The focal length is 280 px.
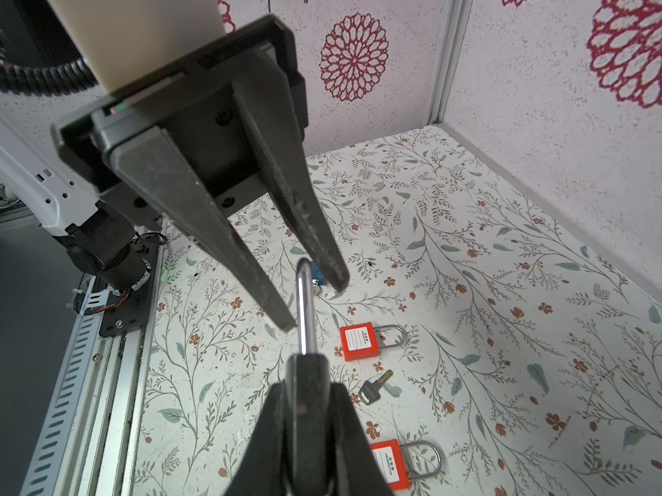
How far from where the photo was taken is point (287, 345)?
1.303 feet

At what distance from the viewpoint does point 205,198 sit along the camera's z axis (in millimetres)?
96

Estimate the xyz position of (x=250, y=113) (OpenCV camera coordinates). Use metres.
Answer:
(-0.031, -0.048, 0.101)

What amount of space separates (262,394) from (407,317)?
0.736 ft

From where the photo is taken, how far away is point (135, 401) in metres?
0.356

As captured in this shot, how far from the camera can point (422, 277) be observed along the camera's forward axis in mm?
460

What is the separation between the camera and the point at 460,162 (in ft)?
2.122

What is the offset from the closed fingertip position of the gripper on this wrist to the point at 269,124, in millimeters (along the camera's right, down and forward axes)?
(-15, -92, 8)

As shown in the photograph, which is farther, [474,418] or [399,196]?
[399,196]

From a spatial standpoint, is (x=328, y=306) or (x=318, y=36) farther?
(x=318, y=36)

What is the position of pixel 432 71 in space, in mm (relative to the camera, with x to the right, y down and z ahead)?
(259, -431, 733)

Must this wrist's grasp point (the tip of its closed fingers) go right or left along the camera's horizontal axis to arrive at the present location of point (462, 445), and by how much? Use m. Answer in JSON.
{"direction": "right", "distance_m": 0.151}

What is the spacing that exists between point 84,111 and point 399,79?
2.523 ft

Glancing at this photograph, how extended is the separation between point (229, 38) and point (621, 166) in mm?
602

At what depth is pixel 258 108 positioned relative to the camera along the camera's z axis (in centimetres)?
10.2

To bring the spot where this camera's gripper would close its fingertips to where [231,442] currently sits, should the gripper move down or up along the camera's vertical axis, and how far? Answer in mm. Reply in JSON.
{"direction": "down", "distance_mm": 167}

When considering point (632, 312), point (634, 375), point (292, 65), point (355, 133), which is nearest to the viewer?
point (292, 65)

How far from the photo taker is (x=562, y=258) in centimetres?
47.2

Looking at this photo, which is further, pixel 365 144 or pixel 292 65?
pixel 365 144

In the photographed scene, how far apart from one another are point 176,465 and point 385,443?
0.787ft

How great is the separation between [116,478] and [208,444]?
0.344 feet

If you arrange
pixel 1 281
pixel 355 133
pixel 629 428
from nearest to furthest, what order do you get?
1. pixel 629 428
2. pixel 1 281
3. pixel 355 133

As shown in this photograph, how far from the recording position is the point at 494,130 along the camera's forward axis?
2.144 feet

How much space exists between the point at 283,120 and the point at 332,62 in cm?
64.4

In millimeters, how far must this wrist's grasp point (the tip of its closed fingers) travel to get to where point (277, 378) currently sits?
305

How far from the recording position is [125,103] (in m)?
0.094

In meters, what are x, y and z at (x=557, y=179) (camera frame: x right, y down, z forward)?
(0.423, -0.122, 0.555)
